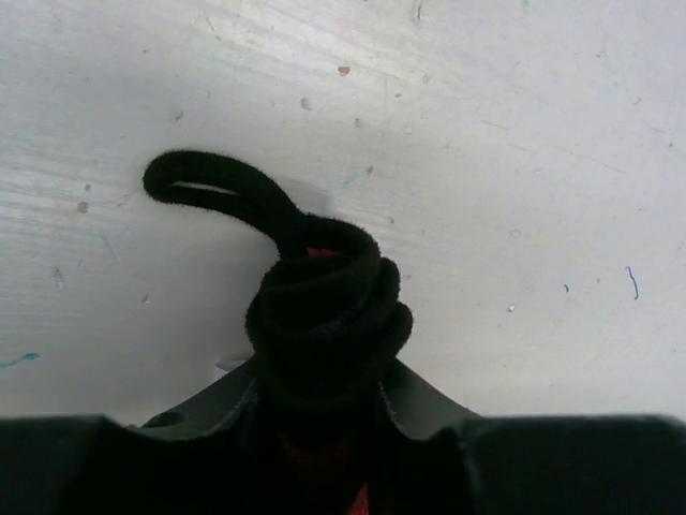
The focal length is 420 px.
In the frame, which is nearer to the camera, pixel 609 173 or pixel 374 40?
pixel 374 40

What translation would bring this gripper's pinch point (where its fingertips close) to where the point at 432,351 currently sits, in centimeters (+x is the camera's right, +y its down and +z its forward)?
(4.3, 1.4, 2.8)

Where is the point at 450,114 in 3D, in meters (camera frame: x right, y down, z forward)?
(0.034, -0.049, 0.141)

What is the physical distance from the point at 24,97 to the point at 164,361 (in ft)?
0.275

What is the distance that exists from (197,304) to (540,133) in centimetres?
13.7

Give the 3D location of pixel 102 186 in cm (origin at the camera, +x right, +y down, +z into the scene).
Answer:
(-6.8, -2.1, 11.4)

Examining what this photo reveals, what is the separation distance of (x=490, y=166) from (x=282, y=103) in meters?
0.079

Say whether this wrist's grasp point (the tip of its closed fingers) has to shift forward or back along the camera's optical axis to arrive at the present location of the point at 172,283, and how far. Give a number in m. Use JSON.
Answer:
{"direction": "back", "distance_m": 0.019}

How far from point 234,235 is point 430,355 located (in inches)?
3.80

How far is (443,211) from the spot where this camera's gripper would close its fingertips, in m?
0.060

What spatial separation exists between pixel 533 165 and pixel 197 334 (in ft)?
0.449

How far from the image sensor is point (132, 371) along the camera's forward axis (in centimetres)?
13.5

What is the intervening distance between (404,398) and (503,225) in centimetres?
10.5

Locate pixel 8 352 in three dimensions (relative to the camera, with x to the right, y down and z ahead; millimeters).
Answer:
(-100, 27, 121)

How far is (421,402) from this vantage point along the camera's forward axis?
8.0 centimetres

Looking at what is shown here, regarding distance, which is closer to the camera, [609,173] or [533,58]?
[533,58]

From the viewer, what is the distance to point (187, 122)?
11.5 cm

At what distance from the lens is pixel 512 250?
171mm

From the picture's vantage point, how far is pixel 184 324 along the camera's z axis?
0.136 m

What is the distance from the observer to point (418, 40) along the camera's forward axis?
0.420ft

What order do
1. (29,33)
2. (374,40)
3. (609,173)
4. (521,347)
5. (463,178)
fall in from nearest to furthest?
(29,33)
(374,40)
(463,178)
(609,173)
(521,347)

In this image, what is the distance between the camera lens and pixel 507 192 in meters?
0.160

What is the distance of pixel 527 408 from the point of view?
212mm

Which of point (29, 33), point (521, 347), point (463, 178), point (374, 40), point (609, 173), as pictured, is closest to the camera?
point (29, 33)

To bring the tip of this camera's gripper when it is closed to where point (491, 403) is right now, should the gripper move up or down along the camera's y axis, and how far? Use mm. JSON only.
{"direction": "down", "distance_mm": 45}

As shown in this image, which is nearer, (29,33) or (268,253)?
(29,33)

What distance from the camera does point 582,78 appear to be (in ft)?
0.502
